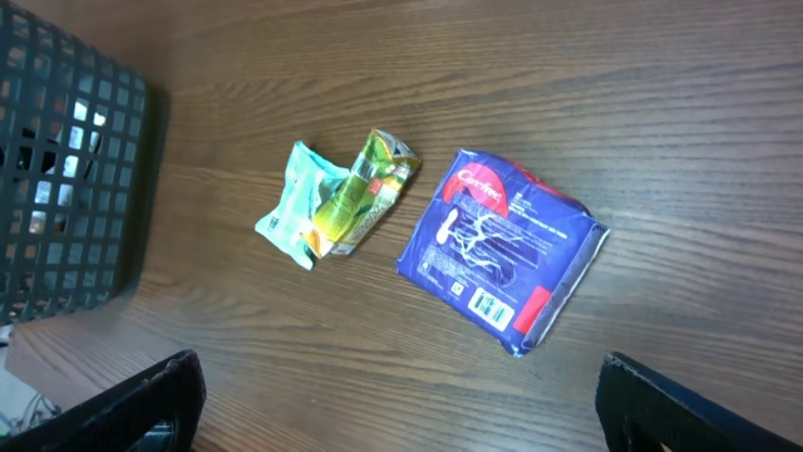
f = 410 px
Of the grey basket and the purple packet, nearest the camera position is the purple packet.
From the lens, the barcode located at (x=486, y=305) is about 314 mm away.
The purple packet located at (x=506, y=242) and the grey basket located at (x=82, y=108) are 540 mm apart.
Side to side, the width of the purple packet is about 129 mm.
